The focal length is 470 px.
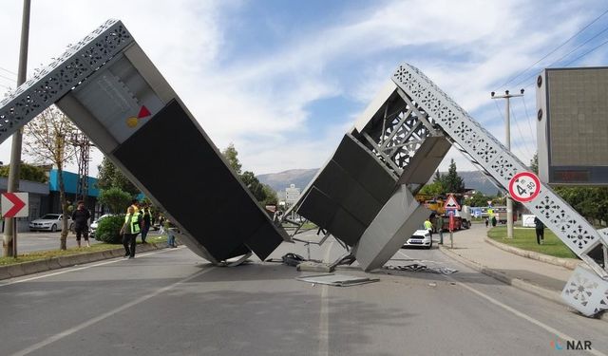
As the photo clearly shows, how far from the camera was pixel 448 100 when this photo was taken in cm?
1027

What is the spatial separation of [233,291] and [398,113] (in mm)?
6070

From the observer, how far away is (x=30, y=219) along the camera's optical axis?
4131 cm

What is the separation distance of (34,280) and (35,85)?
4509 millimetres

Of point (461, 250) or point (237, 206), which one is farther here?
point (461, 250)

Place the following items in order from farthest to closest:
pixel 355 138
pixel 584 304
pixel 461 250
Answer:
pixel 461 250
pixel 355 138
pixel 584 304

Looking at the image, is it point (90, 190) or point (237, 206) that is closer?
point (237, 206)

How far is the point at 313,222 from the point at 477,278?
184 inches

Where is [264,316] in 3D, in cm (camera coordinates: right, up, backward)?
(-60, -211, -713)

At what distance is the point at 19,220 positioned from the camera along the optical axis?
1529 inches

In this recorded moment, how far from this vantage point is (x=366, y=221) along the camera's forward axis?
1248cm

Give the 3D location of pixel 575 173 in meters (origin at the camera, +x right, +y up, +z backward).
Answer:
(5.92, 0.10, -10.23)

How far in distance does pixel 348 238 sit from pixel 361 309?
5.04 meters

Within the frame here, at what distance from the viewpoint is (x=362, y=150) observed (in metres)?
11.7

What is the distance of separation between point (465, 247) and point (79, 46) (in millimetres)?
20895

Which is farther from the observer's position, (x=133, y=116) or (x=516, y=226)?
(x=516, y=226)

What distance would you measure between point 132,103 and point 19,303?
456cm

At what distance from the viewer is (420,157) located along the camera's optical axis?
1095 cm

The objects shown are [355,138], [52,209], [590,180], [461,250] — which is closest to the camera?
[590,180]

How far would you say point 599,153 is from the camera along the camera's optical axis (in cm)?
1047

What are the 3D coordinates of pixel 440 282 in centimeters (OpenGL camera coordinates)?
(332, -255, -1142)

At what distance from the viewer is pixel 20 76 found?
1352 centimetres

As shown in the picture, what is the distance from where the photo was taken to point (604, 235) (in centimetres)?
783
